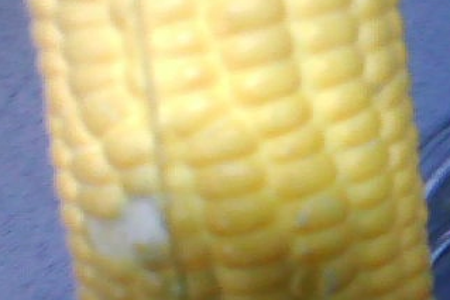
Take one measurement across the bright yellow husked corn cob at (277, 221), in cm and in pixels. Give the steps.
Real span ≈ 4.6 cm
Opposite edges: (71, 251), (422, 201)
Span in the image = √((422 − 71)² + (251 − 201)²) = 355 px
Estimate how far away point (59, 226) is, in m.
0.42
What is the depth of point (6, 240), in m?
0.42
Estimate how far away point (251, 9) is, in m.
0.07
